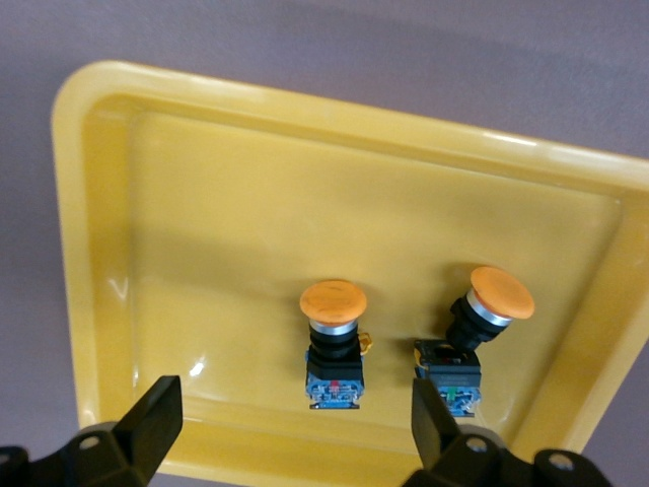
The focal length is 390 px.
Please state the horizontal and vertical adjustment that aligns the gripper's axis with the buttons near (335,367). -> 1.6 centimetres to the right, 2.1 centimetres down
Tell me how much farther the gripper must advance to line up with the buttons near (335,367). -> 6.7 centimetres
